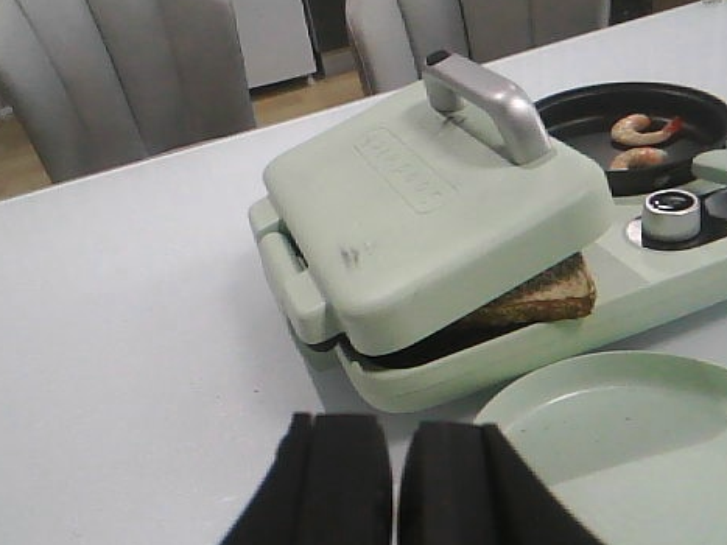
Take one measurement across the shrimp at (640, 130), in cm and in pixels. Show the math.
True span ≈ 5.1 cm
Endpoints: (611, 130), (679, 130)
Span in pixels = 679 - 611 = 68 px
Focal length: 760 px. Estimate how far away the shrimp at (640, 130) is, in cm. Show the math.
Distance from the camera = focal length * true span / span in pixels = 760 * 5.1 / 68 = 57.0 cm
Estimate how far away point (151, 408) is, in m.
0.509
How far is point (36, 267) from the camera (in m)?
0.705
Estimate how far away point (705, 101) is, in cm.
58.9
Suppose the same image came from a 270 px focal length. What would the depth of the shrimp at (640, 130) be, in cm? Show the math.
Distance from the camera = focal length * true span / span in pixels = 270 * 5.1 / 68 = 20.2 cm
